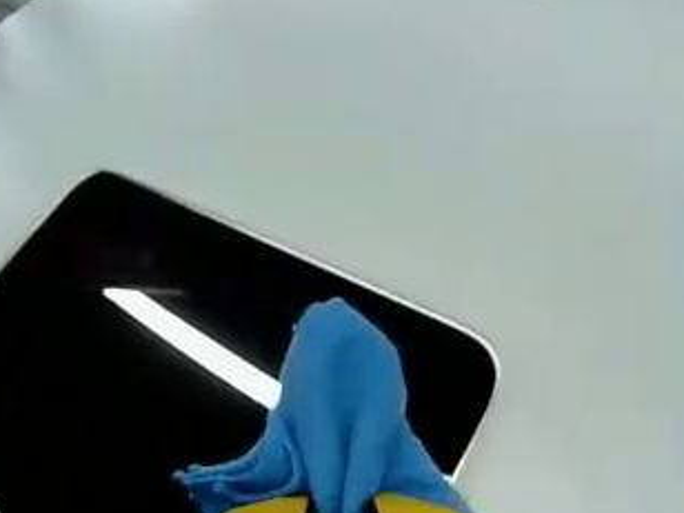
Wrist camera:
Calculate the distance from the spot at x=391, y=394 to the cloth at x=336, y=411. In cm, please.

1.5 centimeters

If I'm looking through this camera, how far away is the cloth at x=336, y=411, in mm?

109 millimeters

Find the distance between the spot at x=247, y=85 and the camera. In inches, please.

10.1 inches

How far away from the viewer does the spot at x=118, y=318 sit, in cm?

16.6 centimeters

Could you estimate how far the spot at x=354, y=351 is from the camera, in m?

0.118 meters

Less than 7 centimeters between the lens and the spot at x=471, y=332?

No

